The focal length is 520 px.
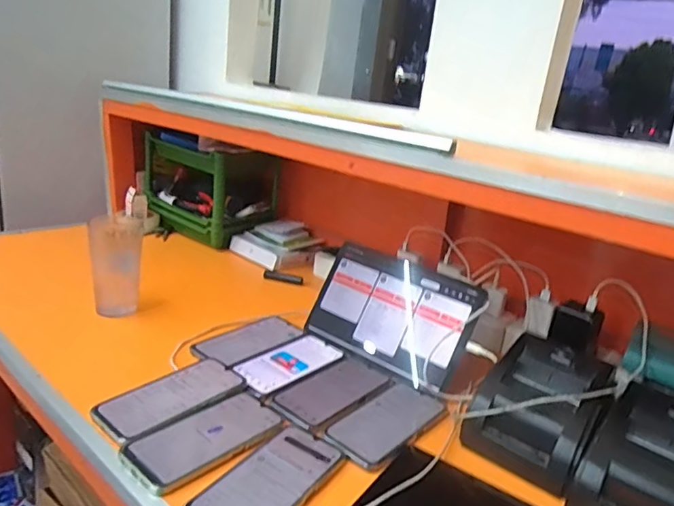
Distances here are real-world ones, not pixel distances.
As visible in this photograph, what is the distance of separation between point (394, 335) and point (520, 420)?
9.13 inches

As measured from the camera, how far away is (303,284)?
1.043 m

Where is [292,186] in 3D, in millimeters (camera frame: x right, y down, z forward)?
(-107, -160, 1250)

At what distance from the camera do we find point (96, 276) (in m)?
0.825

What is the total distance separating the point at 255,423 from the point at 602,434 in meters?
0.375

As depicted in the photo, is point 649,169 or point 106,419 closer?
point 106,419

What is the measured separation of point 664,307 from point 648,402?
0.363 m

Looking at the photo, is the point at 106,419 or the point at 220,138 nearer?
the point at 106,419

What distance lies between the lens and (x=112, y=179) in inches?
48.44

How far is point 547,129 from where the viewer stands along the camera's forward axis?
927 millimetres

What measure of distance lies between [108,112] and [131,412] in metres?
0.804

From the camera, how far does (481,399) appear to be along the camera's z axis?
60.8 cm

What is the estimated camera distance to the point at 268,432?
0.588 meters

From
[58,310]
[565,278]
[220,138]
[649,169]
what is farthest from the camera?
[58,310]

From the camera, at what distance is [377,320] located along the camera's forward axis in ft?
2.578

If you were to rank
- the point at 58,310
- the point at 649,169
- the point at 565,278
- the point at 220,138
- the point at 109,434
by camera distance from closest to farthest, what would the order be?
1. the point at 109,434
2. the point at 649,169
3. the point at 565,278
4. the point at 220,138
5. the point at 58,310

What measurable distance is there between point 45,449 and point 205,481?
92.5 centimetres

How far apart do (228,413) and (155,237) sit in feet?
2.323

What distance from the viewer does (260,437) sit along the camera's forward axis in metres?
0.579

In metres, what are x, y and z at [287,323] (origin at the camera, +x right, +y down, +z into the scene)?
(-0.082, 0.115, 0.848)

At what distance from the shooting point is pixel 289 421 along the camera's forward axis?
61.4cm

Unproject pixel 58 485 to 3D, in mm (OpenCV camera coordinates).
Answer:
(-645, 538, 1198)
